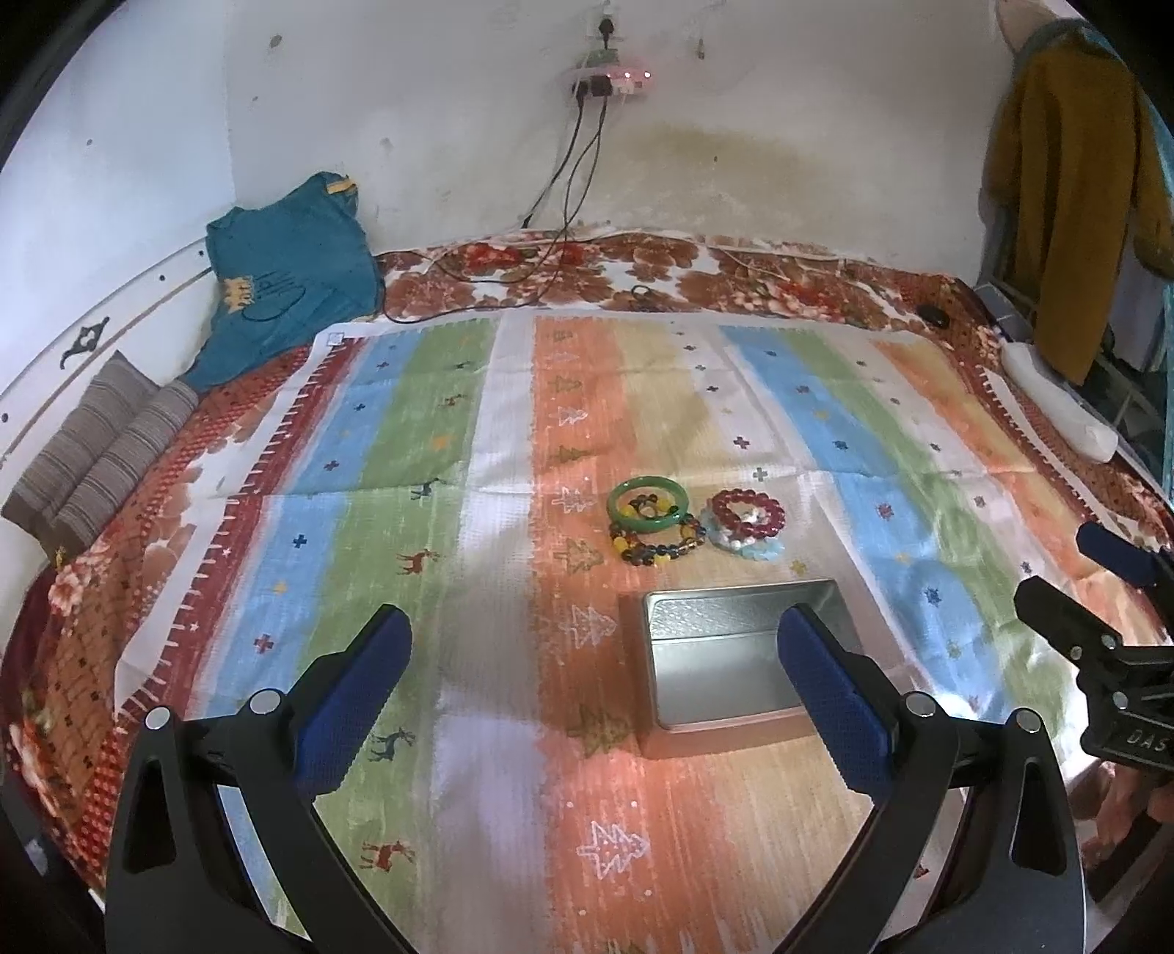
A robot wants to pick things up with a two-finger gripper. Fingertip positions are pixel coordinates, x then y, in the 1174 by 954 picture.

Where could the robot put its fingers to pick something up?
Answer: [[710, 526], [790, 517]]

